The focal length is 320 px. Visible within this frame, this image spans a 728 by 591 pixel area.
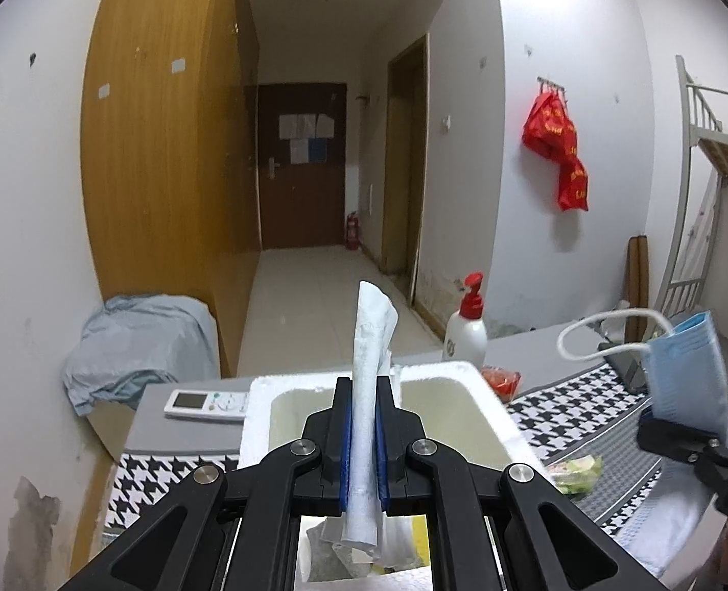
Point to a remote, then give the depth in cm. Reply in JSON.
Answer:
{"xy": [206, 404], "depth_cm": 38.1}

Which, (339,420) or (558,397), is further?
(558,397)

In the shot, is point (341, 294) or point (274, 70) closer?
point (341, 294)

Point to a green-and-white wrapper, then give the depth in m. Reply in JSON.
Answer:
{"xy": [577, 470], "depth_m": 0.257}

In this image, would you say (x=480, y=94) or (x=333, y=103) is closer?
(x=480, y=94)

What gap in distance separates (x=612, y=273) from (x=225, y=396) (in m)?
2.361

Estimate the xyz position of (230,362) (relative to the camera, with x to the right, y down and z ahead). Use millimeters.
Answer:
(-680, 335, 1472)

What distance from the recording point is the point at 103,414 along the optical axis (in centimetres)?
77.3

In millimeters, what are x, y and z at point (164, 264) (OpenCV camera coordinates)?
(-851, -140, 1145)

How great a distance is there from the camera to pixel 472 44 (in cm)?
118.3

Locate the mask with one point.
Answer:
(686, 368)

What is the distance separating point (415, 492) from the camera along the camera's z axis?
0.064 m

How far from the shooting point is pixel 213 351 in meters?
1.228

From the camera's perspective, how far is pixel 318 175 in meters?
3.538

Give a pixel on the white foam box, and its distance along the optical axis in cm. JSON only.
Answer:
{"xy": [467, 376], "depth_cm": 23.6}

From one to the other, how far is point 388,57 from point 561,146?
198.7 cm

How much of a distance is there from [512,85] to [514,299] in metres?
1.081

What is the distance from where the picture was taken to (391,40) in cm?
214.3

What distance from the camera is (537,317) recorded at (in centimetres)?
163.3

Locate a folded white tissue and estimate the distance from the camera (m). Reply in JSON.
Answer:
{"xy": [372, 338], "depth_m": 0.125}

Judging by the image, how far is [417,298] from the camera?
7.555 feet

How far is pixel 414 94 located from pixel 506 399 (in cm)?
237.9
